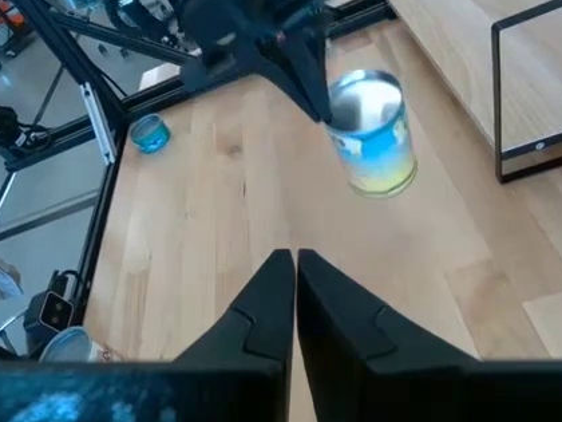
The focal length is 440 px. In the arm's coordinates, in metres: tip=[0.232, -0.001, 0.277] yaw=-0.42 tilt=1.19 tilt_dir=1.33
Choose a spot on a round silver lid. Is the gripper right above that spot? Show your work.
Round silver lid: at (364, 94)
Going straight down, the gripper lands: below the image
Gap right in the image ≈ 0.027 m
Gap up in the image ≈ 0.245 m
Image right, in the arm's axes = (cos(yaw), sin(yaw)) = (cos(-0.42), sin(-0.42)) = (0.913, -0.408)
Image up, in the arm's axes = (-sin(yaw), cos(yaw)) = (0.408, 0.913)
Move = gap right × image right + gap up × image up = 0.027 × (0.913, -0.408) + 0.245 × (0.408, 0.913) = (0.125, 0.213) m
Goal = tip + move = (0.232, -0.001) + (0.125, 0.213) = (0.357, 0.212) m
Length of the move = √(0.125² + 0.213²) = 0.247 m
Lined up (within 0.02 m)? 0.247 ≥ 0.02, so no
